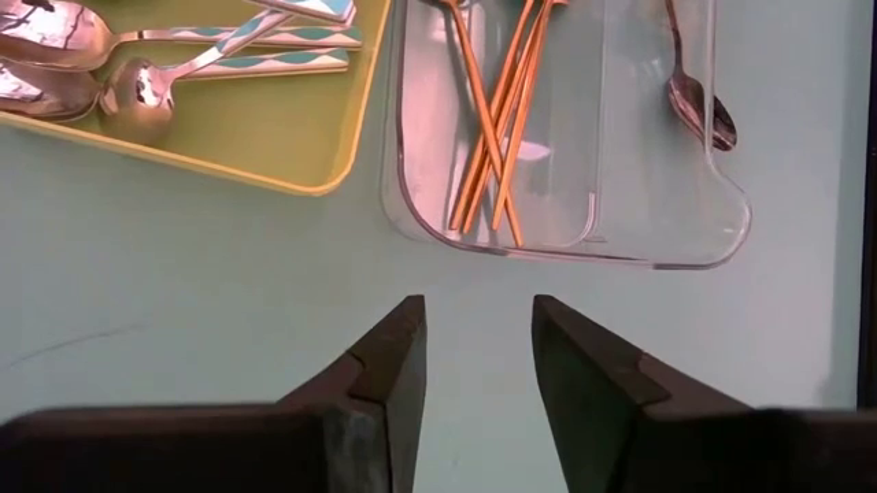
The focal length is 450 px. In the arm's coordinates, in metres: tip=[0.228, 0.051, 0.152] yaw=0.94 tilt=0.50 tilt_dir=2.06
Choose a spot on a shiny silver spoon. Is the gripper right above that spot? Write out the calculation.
Shiny silver spoon: at (683, 86)
Where the gripper would land: (390, 300)
Error right in the image ≈ 0.223 m
Error up in the image ≈ 0.161 m
Image right, in the arm's axes = (cos(yaw), sin(yaw)) = (cos(0.94), sin(0.94)) = (0.590, 0.808)
Image up, in the arm's axes = (-sin(yaw), cos(yaw)) = (-0.808, 0.590)
Move = error right · image right + error up · image up = 0.223 · (0.590, 0.808) + 0.161 · (-0.808, 0.590) = (0.001, 0.275) m
Target = tip + move = (0.228, 0.051) + (0.001, 0.275) = (0.229, 0.326) m
Distance to move = √(0.001² + 0.275²) = 0.275 m
Lined up (within 0.02 m)? 0.275 ≥ 0.02, so no
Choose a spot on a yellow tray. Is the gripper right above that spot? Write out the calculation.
Yellow tray: at (266, 130)
Where the gripper would land: (390, 300)
Error right in the image ≈ -0.072 m
Error up in the image ≈ 0.094 m
Image right, in the arm's axes = (cos(yaw), sin(yaw)) = (cos(0.94), sin(0.94)) = (0.590, 0.808)
Image up, in the arm's axes = (-sin(yaw), cos(yaw)) = (-0.808, 0.590)
Move = error right · image right + error up · image up = -0.072 · (0.590, 0.808) + 0.094 · (-0.808, 0.590) = (-0.118, -0.003) m
Target = tip + move = (0.228, 0.051) + (-0.118, -0.003) = (0.110, 0.048) m
Distance to move = √((-0.118)² + (-0.003)²) = 0.118 m
Lined up (within 0.02 m)? 0.118 ≥ 0.02, so no
